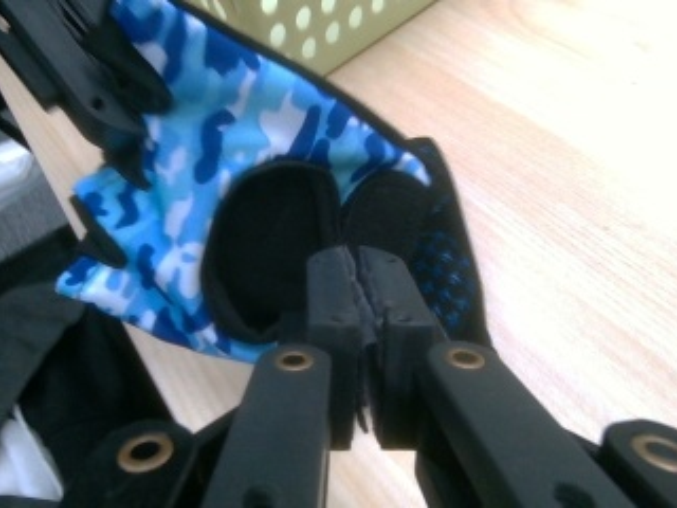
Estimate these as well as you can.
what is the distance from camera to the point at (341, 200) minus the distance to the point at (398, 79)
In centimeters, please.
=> Around -10.0 cm
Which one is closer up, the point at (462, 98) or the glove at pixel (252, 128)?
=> The glove at pixel (252, 128)
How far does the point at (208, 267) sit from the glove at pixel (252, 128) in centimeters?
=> Around 3.8 cm
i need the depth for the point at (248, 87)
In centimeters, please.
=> Around 11.1 cm
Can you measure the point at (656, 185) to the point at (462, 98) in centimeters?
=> Around 8.7 cm
